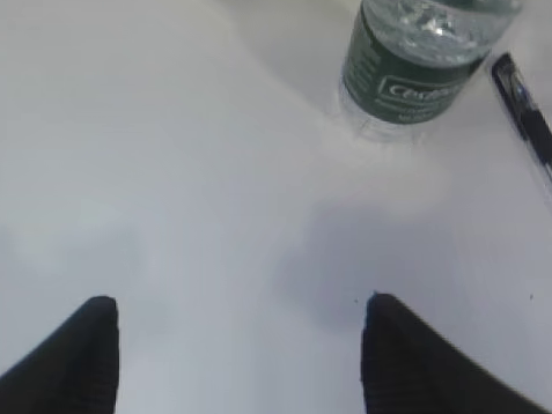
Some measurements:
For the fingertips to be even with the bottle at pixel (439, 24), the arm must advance 12.2 centimeters.
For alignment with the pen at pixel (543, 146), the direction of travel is right.
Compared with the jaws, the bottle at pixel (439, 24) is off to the right.
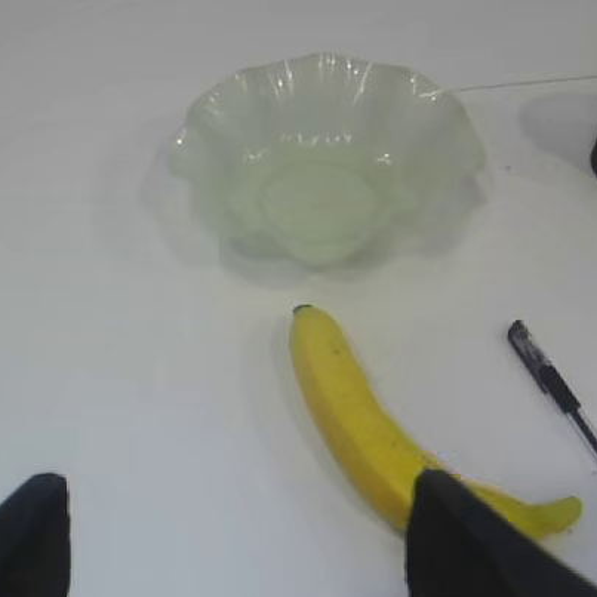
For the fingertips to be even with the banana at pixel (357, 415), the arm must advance 25.4 centimeters.
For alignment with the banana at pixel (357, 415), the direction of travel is right.
